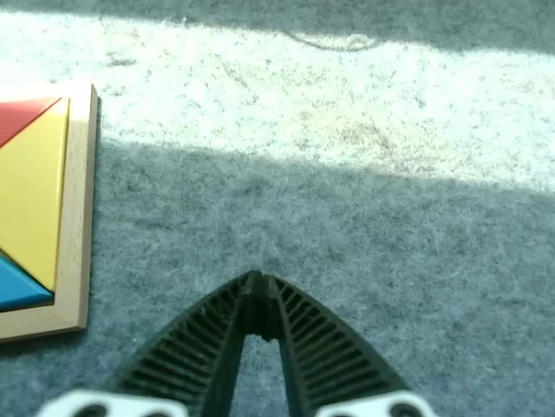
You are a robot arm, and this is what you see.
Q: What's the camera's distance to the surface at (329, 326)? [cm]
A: 9.9 cm
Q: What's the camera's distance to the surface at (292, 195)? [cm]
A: 18.2 cm
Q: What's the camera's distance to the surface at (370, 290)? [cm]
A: 16.6 cm
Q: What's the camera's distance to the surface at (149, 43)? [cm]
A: 21.9 cm
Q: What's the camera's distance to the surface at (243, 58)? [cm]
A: 21.7 cm
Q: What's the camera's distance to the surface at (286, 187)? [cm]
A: 18.4 cm
